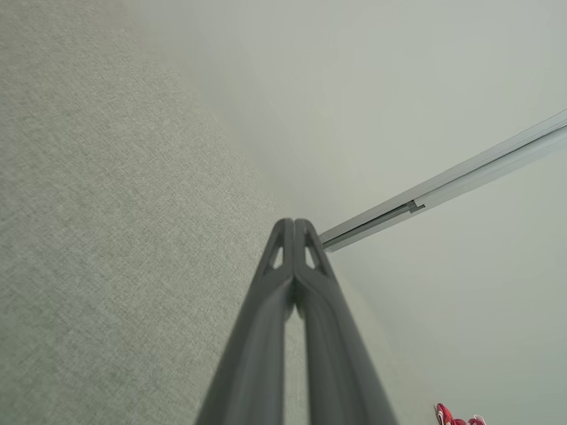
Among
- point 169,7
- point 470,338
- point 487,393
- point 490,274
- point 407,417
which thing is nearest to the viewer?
point 407,417

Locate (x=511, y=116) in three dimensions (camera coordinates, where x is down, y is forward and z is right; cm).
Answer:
(-18.9, 56.5, 44.5)

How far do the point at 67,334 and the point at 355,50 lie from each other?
614 mm

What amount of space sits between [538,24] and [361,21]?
30.7 cm

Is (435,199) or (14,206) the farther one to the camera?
(435,199)

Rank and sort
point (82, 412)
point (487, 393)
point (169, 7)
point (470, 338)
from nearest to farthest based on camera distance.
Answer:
point (82, 412)
point (169, 7)
point (470, 338)
point (487, 393)

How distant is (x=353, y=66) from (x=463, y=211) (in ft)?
1.318

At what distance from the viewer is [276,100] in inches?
25.78

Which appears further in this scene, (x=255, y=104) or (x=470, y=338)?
(x=470, y=338)

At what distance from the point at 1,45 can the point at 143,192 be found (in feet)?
0.410

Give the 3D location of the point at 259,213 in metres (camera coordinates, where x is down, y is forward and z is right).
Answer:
(0.001, 0.334, -0.025)

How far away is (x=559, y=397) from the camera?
85.6 centimetres

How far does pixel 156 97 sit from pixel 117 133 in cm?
8.0

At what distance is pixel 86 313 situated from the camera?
16.3cm

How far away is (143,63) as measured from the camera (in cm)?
30.9

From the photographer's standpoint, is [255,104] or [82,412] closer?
[82,412]

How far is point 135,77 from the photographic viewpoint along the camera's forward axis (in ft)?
0.942

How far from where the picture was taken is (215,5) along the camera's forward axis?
1.959 feet

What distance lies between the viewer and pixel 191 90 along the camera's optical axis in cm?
35.3

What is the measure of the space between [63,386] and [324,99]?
0.610 metres

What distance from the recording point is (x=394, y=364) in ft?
1.447

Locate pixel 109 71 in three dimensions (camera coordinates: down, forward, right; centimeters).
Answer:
(-11.9, 26.2, -14.6)

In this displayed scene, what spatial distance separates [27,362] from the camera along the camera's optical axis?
137 millimetres
